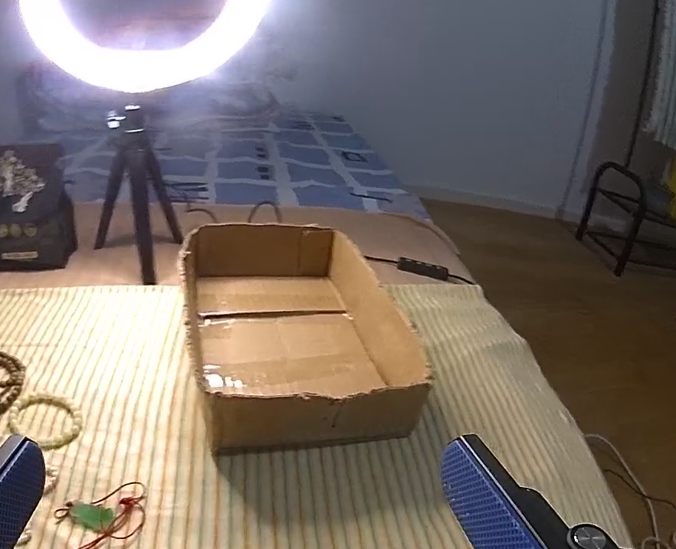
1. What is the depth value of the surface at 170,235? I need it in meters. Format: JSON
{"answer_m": 0.615}
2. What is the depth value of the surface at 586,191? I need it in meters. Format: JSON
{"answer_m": 2.065}
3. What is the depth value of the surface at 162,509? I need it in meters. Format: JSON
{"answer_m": 0.261}
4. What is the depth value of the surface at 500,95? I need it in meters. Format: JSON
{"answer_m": 1.807}
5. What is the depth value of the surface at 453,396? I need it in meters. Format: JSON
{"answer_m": 0.409}
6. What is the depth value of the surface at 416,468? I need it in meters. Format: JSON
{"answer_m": 0.333}
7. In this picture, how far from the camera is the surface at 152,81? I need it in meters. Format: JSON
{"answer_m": 0.442}
